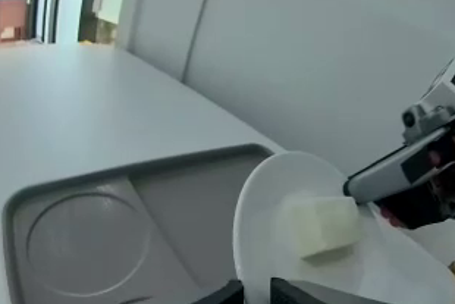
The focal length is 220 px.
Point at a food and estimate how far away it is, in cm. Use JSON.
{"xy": [319, 229], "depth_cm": 12.7}
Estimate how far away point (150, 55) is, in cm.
66.6
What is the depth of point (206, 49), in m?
0.565
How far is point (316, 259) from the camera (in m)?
0.131
